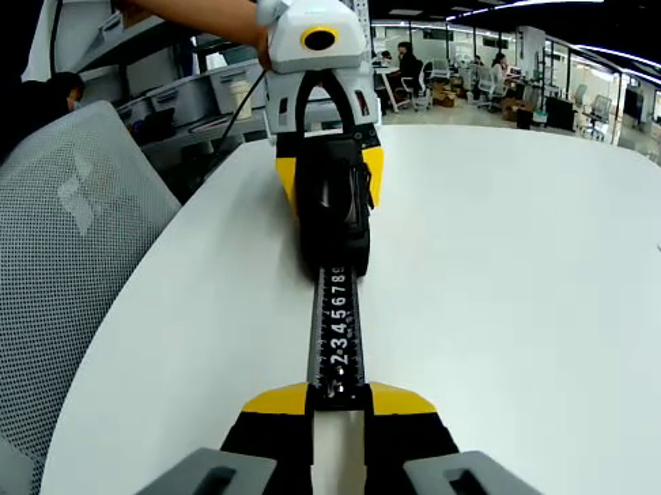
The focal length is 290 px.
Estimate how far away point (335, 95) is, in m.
0.22
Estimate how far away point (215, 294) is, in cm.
19.7
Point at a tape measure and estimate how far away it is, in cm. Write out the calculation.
Pixel: (335, 335)
Edges: (312, 339), (361, 336)
Span in the image = sqrt((361 - 312)^2 + (339 - 336)^2) = 49 px
Real span: about 2.5 cm
Distance = focal length * real span / span in the image = 290 * 2.5 / 49 = 14.8 cm
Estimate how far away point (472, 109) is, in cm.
413.7
